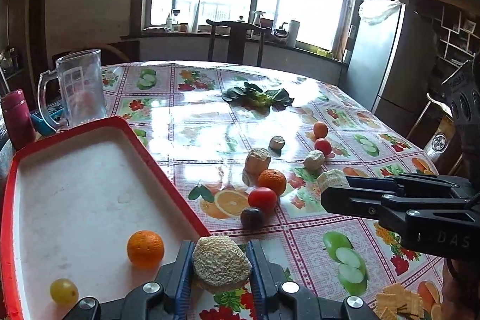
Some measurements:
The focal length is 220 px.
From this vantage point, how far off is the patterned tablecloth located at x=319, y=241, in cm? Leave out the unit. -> 22.9
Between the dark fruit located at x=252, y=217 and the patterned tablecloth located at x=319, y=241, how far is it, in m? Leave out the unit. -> 0.089
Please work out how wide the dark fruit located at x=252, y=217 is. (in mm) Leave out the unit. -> 26
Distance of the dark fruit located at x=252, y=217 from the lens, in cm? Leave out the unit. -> 21.9
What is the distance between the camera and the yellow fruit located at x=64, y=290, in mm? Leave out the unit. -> 131
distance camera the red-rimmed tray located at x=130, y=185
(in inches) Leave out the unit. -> 10.1
